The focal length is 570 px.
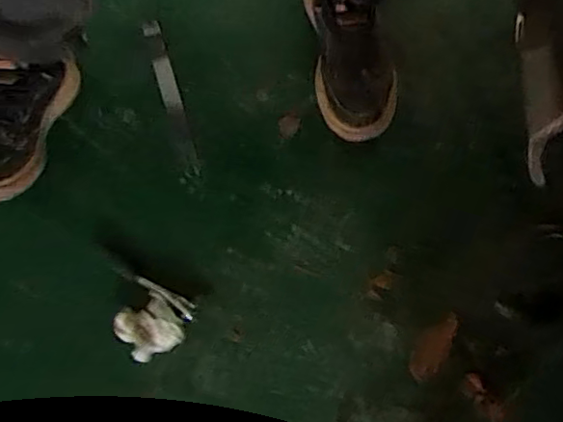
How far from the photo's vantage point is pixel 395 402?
648mm

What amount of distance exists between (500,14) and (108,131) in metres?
0.557

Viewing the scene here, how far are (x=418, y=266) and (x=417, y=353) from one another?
104 millimetres

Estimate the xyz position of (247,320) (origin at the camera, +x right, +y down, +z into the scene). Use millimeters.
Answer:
(-40, 128, 673)

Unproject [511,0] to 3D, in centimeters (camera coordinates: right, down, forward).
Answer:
(32.1, -29.4, 78.4)

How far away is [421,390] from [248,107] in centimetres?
41.6

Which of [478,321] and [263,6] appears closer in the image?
[478,321]

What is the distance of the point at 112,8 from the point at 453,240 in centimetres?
54.0

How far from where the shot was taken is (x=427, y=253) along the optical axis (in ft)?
2.291

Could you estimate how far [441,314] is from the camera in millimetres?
674

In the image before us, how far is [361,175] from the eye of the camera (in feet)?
2.382

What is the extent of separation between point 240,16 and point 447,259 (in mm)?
438

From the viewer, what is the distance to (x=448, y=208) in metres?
0.713

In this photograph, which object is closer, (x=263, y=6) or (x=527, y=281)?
(x=527, y=281)

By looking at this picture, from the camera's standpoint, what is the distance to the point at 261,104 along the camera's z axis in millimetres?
765

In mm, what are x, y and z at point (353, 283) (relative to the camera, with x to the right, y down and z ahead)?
(87, 88, 686)

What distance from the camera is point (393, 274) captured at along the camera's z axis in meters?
0.692

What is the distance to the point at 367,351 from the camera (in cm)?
66.2

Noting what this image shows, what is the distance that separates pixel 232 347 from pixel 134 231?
0.197 m

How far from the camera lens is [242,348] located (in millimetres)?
662

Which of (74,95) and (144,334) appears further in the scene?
(74,95)

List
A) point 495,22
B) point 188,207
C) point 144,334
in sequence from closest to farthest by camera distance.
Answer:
point 144,334 → point 188,207 → point 495,22

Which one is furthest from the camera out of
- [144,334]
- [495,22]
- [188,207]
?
[495,22]
